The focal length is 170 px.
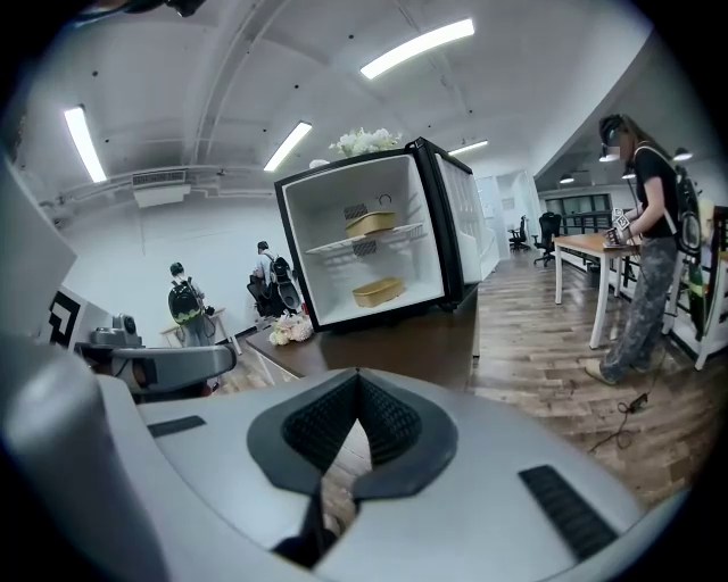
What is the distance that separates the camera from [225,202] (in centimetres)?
297.4

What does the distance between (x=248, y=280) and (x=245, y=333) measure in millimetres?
1154

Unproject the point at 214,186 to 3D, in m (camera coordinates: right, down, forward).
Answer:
(-2.967, -1.993, 2.541)

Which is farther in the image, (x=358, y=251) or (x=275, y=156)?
(x=275, y=156)

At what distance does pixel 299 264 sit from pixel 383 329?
0.303 metres

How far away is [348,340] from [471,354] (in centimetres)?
30.8

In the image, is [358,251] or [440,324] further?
[358,251]

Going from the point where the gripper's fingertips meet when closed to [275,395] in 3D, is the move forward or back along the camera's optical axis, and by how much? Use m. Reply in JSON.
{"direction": "back", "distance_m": 0.042}

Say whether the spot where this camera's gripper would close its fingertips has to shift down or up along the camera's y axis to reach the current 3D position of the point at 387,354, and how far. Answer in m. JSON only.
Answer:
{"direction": "down", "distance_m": 0.098}

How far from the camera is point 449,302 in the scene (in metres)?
0.470

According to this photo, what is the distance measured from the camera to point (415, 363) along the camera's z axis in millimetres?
308

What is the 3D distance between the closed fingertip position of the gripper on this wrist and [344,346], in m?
0.357

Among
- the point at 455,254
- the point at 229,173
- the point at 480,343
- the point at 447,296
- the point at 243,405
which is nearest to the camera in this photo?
the point at 243,405

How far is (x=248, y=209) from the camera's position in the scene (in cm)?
338.4

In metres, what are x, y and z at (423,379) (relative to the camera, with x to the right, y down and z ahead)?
(0.105, 0.159, 0.262)

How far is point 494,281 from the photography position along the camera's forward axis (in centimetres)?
265.5

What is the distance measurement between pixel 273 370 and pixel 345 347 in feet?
1.618

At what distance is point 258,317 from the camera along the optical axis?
3322 mm

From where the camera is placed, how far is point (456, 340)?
0.336 metres

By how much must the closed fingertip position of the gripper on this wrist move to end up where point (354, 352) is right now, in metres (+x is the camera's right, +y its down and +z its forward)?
(-0.011, 0.110, 0.294)

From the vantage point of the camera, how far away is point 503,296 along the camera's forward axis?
79.85 inches

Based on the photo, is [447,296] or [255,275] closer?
[447,296]

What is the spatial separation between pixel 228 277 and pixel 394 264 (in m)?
3.720

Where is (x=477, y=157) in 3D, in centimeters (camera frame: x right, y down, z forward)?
(304.7, -339.3, 340.3)

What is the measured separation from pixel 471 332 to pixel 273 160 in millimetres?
3383

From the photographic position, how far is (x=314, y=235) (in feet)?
2.094

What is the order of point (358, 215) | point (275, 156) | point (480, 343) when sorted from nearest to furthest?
point (358, 215)
point (480, 343)
point (275, 156)
